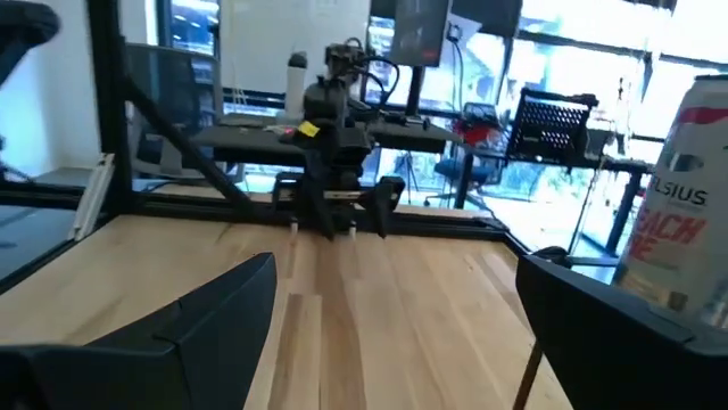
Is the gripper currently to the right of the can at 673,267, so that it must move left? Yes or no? No.
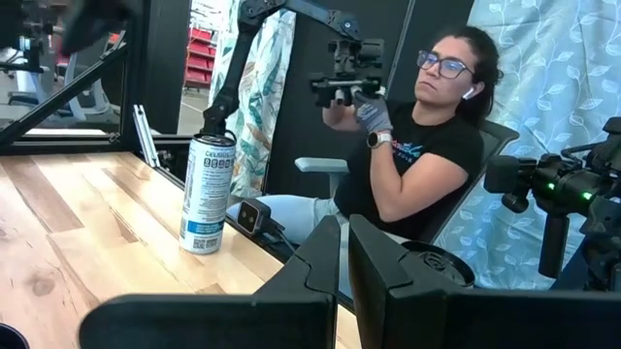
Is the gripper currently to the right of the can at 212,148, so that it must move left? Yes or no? Yes.
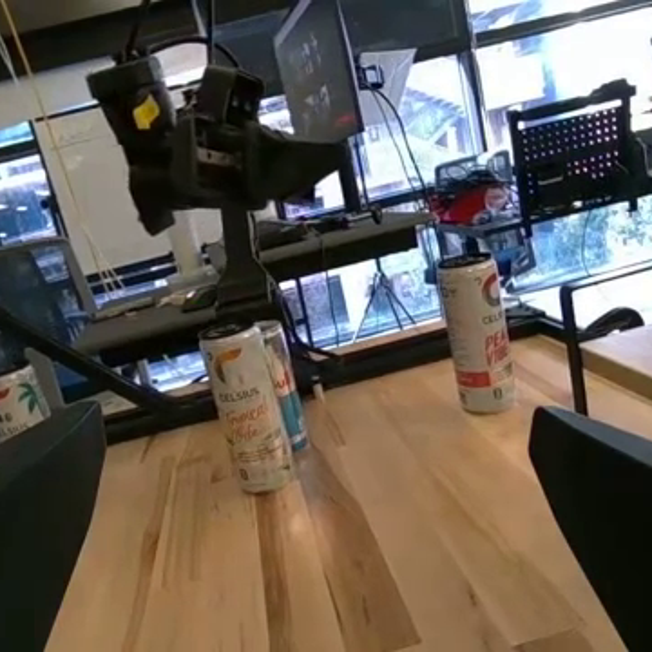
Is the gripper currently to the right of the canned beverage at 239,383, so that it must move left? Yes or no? Yes.
